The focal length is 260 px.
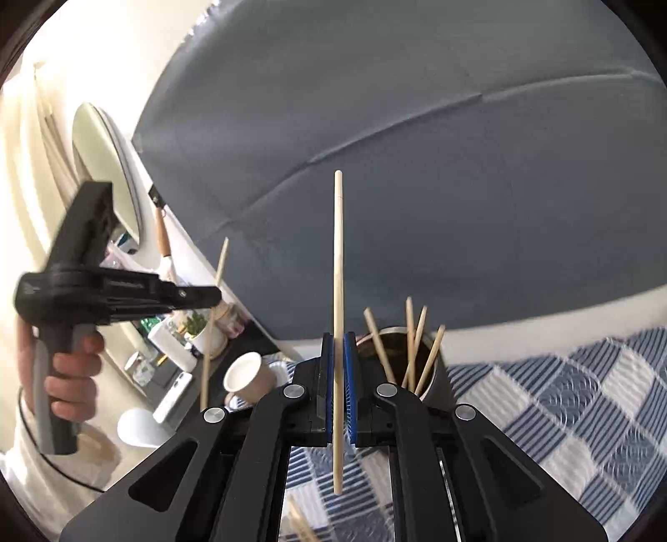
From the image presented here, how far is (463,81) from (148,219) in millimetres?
740

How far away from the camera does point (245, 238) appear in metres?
0.43

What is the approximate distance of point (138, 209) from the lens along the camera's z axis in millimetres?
539

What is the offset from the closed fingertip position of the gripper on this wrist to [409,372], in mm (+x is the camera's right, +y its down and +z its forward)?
(69, 50, 87)

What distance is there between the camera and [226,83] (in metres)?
0.25

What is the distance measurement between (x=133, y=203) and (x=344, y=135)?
0.60 m

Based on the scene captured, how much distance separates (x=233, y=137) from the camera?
30.3 centimetres

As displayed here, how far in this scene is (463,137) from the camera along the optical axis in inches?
7.83

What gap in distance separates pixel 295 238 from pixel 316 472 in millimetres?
350

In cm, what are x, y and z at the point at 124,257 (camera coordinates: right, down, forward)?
(-91.3, -8.7, 85.1)

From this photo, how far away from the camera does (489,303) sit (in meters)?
0.31

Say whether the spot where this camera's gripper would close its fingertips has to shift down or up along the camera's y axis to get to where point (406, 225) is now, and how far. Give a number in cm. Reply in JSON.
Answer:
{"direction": "up", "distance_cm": 9.8}

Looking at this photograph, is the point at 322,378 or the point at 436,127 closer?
the point at 322,378

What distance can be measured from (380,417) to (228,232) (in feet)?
1.46

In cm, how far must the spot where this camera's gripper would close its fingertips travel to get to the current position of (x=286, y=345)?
54.1

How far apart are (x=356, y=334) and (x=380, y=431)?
421mm

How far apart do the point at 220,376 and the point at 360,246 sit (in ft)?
1.47

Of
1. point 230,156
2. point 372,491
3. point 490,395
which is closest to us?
point 372,491

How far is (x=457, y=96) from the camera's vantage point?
17.5cm

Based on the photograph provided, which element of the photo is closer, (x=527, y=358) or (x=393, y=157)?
(x=393, y=157)

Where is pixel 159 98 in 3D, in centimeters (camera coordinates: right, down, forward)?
(-31.0, -32.0, 29.4)

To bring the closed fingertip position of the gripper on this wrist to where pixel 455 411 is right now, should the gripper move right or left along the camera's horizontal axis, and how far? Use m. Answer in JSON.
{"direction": "right", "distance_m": 0.035}

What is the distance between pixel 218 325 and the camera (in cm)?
58.5

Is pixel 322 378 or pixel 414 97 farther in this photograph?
pixel 414 97

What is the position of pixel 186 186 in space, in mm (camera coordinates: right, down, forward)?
(-275, -172, 408)

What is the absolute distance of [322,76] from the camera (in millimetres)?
211

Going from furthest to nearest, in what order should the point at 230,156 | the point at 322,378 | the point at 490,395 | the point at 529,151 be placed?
the point at 230,156 > the point at 490,395 > the point at 529,151 > the point at 322,378
